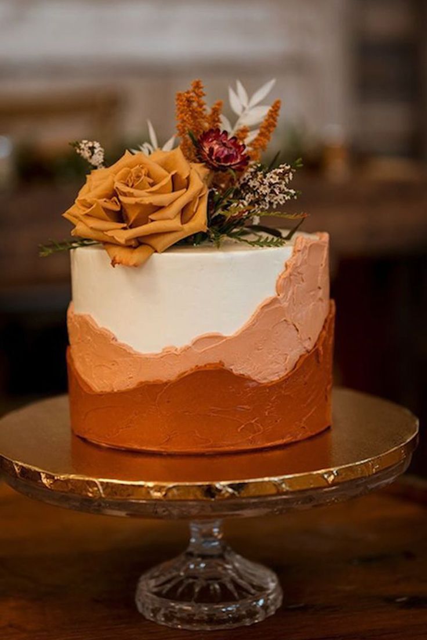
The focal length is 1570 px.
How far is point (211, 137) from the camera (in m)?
0.944
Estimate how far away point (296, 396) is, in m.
0.960
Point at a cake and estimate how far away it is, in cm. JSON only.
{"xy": [196, 293], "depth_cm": 92.5}
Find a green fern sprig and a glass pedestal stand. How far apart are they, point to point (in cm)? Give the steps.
Green fern sprig: at (63, 246), depth ≈ 96.5 cm
Glass pedestal stand: at (209, 585), depth ≈ 98.9 cm
Offset across the image ≈ 23.1 cm
Depth offset = 98.9 - 96.5 = 2.4 cm
Straight-line distance = √(offset across the image² + depth offset²) = √(23.1² + 2.4²) = 23.2 cm
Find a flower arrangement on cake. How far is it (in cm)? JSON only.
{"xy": [186, 184], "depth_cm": 92.2}
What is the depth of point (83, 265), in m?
0.962
